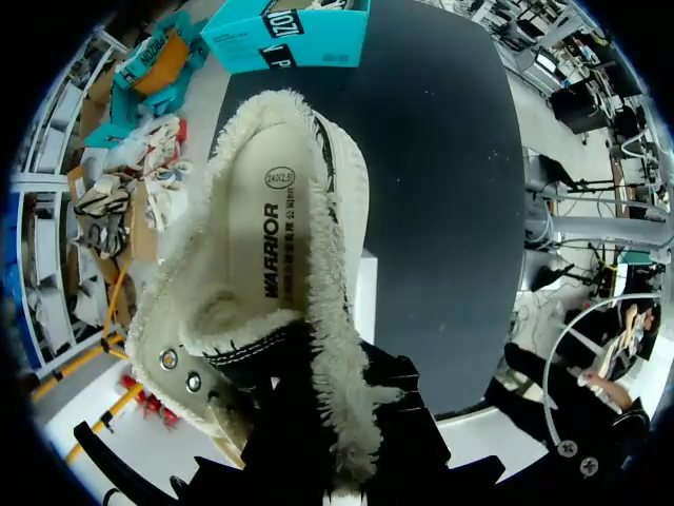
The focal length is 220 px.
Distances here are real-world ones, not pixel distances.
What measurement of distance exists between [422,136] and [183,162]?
4.486ft

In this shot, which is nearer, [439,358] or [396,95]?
[396,95]

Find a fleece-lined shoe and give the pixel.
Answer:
(275,242)

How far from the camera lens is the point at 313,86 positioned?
32.8cm

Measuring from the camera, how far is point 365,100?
13.27 inches

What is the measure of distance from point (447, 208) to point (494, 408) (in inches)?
74.69

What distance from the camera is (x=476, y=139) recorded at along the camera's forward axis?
354 mm

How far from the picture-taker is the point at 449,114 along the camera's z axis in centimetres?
34.5

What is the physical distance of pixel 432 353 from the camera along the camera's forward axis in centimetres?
41.5

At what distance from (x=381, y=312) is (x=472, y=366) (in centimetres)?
28.7

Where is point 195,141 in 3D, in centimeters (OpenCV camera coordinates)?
(-95.0, -74.9, 100.5)

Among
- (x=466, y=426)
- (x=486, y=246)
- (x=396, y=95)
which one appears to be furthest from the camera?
(x=466, y=426)

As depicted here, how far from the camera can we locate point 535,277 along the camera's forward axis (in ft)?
2.86

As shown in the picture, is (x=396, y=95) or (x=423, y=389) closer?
(x=396, y=95)

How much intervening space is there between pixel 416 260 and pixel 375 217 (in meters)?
0.11

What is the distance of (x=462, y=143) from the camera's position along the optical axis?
0.35 metres

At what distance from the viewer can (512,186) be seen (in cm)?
37.1

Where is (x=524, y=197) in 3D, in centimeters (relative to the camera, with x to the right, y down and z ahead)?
(41.0, -14.6, 37.6)
